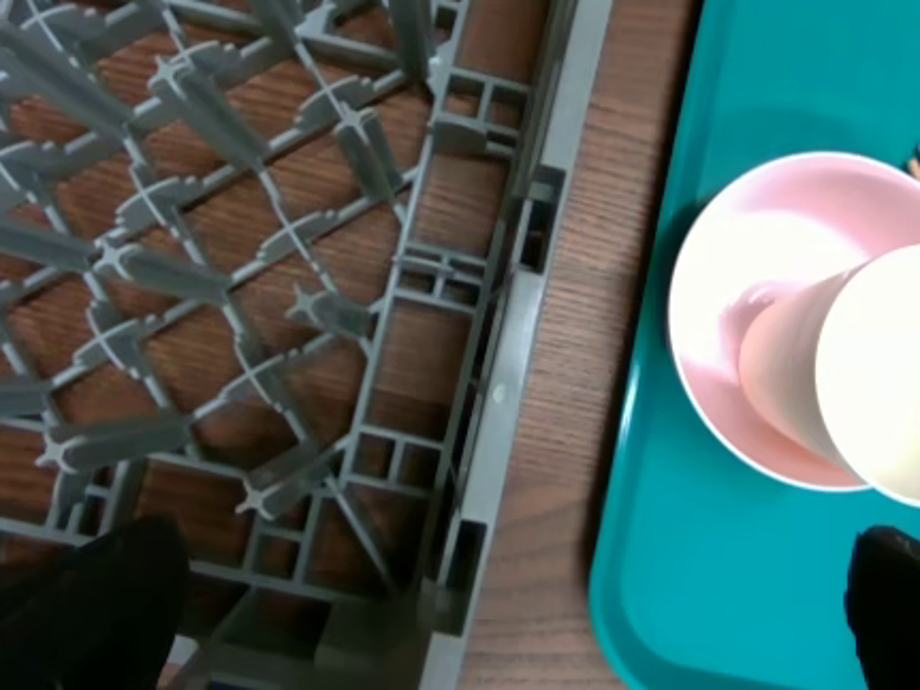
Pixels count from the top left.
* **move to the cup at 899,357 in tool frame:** Right 118 millimeters, then down 36 millimeters, then forward 115 millimeters
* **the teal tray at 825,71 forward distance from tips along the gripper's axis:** 246 millimeters
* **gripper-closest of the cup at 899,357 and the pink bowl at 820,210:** The cup
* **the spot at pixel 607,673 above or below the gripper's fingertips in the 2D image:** Below
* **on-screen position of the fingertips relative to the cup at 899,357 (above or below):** Below
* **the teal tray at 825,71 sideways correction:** Right 133 millimeters
